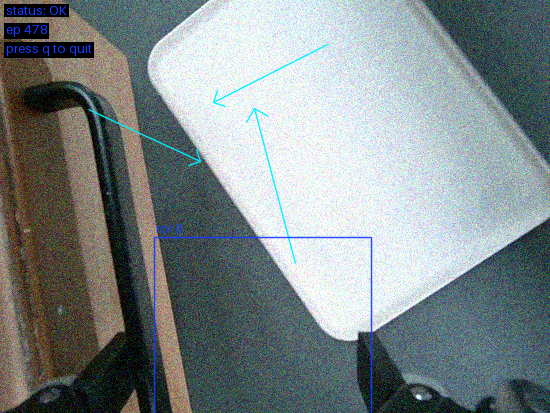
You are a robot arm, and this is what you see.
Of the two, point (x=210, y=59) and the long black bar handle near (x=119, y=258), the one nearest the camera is the long black bar handle near (x=119, y=258).
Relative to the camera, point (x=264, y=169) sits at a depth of 39.8 centimeters.
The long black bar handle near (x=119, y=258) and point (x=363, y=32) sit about 34.8 centimeters from each other.
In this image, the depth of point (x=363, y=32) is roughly 38.1 centimeters.
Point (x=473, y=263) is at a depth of 37.3 centimeters.
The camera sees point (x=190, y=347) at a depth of 41.4 centimeters.
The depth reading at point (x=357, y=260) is 38.7 centimeters.
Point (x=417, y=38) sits 37.4 centimeters from the camera.
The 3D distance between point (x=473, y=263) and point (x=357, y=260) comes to 11.4 centimeters.
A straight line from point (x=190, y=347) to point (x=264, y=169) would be 21.6 centimeters long.
